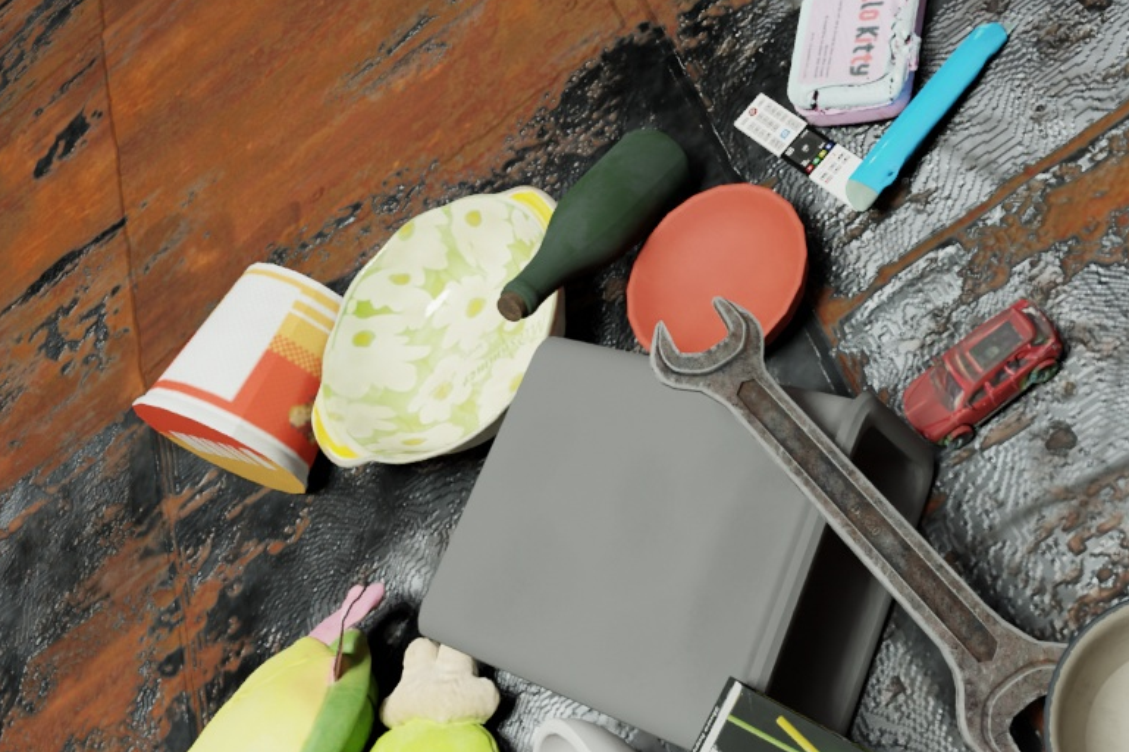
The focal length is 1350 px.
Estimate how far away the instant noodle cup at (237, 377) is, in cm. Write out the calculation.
Edges: (306, 275), (210, 463)
Real span across the view ≈ 14.6 cm
Span in the image = √((306 - 210)² + (463 - 275)²) = 211 px
Distance from the camera = focal length × real span / span in the image = 1350 × 14.6 / 211 = 93.4 cm
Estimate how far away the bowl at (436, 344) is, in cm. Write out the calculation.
Edges: (532, 186), (344, 466)
Real span across the view ≈ 22.2 cm
Span in the image = √((532 - 344)² + (466 - 186)²) = 337 px
Distance from the camera = focal length × real span / span in the image = 1350 × 22.2 / 337 = 88.9 cm
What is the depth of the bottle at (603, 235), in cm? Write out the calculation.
Edges: (502, 316), (676, 142)
Real span across the view ≈ 15.0 cm
Span in the image = √((676 - 502)² + (316 - 142)²) = 246 px
Distance from the camera = focal length × real span / span in the image = 1350 × 15.0 / 246 = 82.3 cm
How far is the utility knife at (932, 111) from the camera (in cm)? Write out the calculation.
Edges: (997, 23), (850, 206)
Real span across the view ≈ 14.1 cm
Span in the image = √((997 - 850)² + (206 - 23)²) = 235 px
Distance from the camera = focal length × real span / span in the image = 1350 × 14.1 / 235 = 81.0 cm
